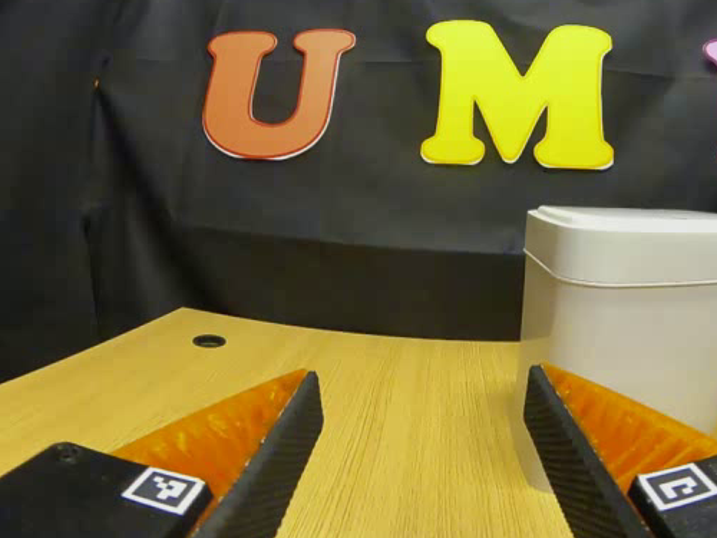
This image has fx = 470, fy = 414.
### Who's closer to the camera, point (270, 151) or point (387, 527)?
Point (387, 527)

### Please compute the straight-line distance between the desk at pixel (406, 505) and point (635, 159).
0.678 metres

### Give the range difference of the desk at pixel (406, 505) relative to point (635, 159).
-0.301 metres

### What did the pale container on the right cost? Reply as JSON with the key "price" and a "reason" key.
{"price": null, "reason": "The photo doesn't show what it cost, so I can't tell."}

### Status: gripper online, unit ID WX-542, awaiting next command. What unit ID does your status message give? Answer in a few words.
Unit ID WX-542

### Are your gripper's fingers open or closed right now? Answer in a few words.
They are open.

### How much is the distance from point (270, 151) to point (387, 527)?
0.661 metres

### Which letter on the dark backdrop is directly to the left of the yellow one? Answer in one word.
U

